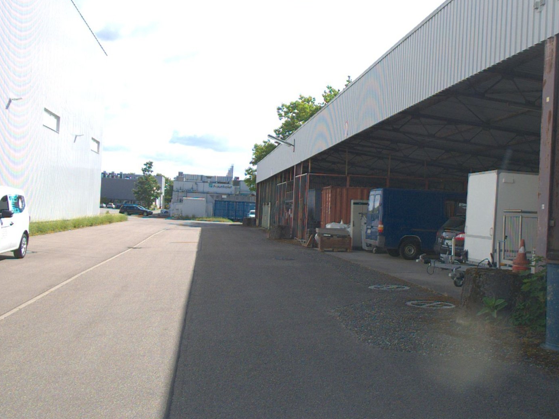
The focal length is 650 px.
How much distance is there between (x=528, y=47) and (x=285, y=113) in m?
62.0

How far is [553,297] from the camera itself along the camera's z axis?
741cm

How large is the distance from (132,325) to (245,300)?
3017 mm

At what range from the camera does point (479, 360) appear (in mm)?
6859

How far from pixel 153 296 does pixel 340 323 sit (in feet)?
12.7

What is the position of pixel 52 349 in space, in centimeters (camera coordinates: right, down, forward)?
(-249, 146, 719)

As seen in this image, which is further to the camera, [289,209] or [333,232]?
[289,209]

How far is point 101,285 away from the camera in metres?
13.0

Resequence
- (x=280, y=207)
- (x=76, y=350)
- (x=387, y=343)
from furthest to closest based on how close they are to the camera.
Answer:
(x=280, y=207) > (x=387, y=343) > (x=76, y=350)

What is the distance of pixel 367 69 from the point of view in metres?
19.5

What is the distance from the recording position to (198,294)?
1180cm

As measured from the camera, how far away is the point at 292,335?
26.3 ft

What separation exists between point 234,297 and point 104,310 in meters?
2.40

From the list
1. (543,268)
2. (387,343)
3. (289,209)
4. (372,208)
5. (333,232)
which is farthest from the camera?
(289,209)

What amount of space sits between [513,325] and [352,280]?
6.47m

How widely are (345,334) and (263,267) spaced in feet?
31.6

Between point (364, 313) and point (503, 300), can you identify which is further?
point (364, 313)

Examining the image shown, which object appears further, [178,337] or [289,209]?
[289,209]

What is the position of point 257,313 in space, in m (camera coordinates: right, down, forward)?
(-0.32, 1.48, 9.73)

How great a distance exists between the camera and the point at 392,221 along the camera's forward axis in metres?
21.6

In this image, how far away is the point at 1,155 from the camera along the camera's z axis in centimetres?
3082

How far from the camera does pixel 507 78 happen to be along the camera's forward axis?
55.4 feet

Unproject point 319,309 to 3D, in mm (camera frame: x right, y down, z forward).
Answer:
(631, 1490, 10131)
